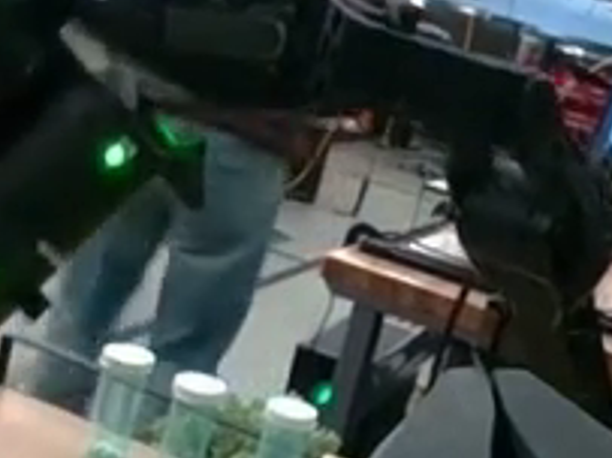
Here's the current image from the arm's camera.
> whether the point at (x=284, y=13) is farther from the viewer than the point at (x=266, y=332)
Return JSON.
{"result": false}
> Does the point at (x=375, y=396) or the point at (x=342, y=49) sit farther from the camera? Return JSON.
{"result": "point at (x=375, y=396)"}
> Out of the point at (x=366, y=251) and the point at (x=318, y=341), which is closer in? Return JSON.
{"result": "point at (x=366, y=251)"}
> What distance separates the point at (x=176, y=100) from the camera? Use cm. Return JSON.
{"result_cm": 32}
